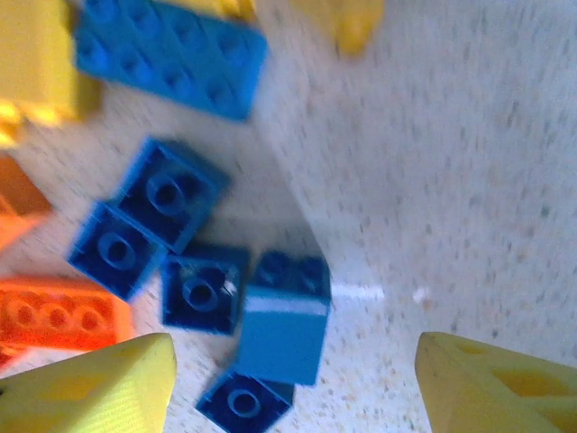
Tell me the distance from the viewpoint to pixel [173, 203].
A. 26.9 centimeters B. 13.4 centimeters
B
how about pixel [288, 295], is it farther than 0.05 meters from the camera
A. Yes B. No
A
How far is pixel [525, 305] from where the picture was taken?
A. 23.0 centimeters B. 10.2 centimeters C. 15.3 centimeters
C
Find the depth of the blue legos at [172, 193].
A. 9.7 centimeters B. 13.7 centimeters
B
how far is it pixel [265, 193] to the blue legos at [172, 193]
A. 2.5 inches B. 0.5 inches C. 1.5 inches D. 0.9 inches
C
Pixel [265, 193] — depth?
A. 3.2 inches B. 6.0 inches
B
